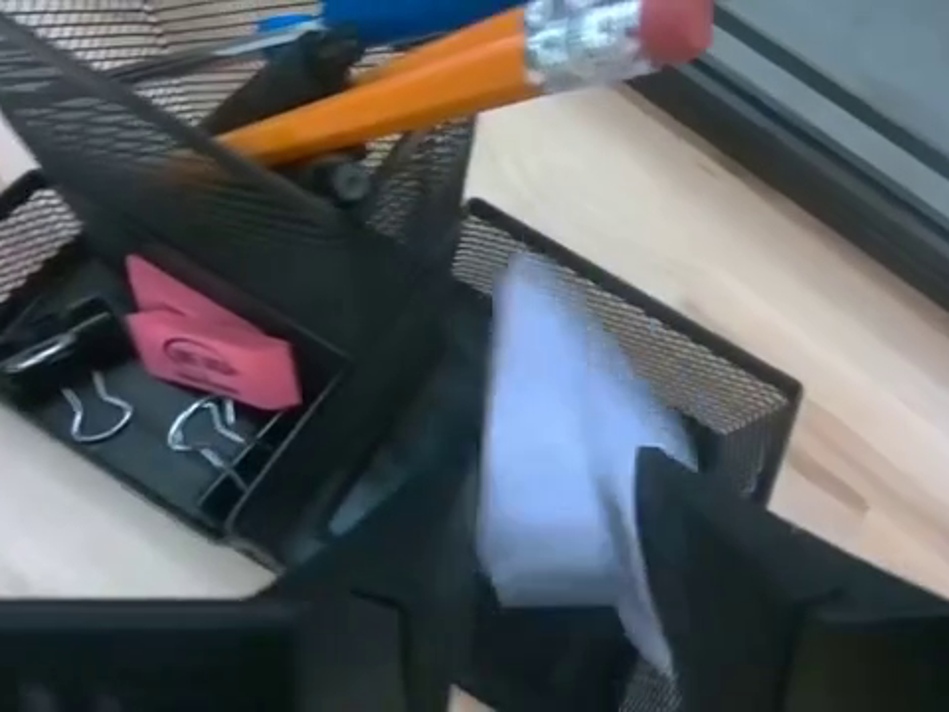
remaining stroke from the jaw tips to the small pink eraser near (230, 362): 63 mm.
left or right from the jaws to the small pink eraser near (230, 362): Left.
